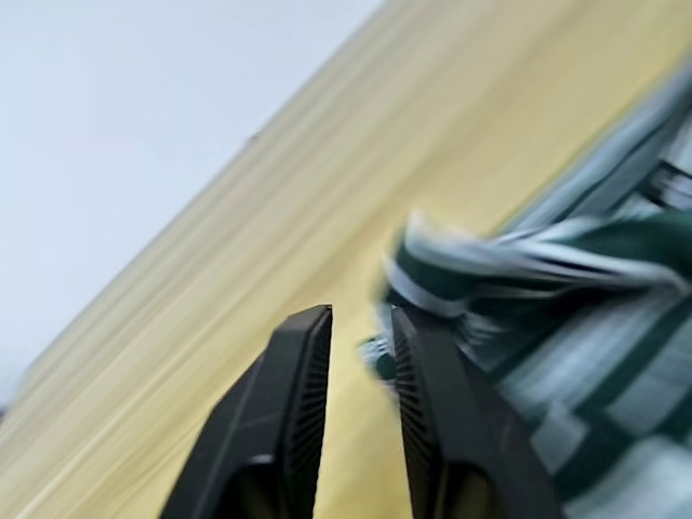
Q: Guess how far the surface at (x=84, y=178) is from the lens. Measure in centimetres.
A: 55.6 centimetres.
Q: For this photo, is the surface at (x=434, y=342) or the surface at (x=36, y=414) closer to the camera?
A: The surface at (x=434, y=342).
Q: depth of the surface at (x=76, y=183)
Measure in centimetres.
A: 55.3 centimetres.
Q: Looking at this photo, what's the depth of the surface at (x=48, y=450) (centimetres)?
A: 35.3 centimetres.
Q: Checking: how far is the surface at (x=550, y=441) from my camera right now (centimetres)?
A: 10.8 centimetres.
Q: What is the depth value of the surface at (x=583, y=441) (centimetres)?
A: 10.7 centimetres.
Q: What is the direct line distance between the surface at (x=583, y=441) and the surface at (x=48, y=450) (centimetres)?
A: 49.4 centimetres.
